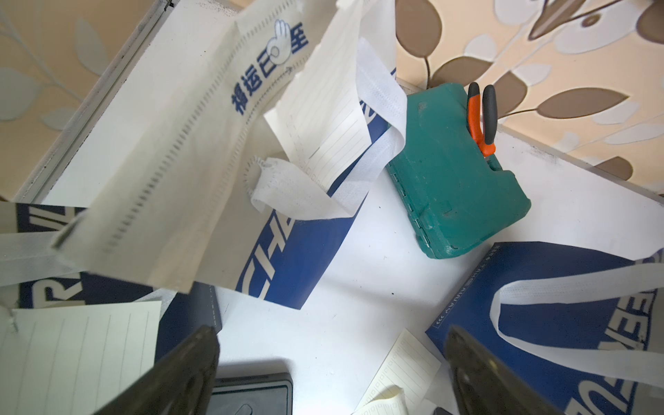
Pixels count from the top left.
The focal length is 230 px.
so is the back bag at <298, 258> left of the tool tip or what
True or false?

true

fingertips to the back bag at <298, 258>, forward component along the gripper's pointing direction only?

8.9 cm

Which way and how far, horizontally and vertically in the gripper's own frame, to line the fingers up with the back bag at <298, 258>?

left: 2.7 cm, down: 3.2 cm

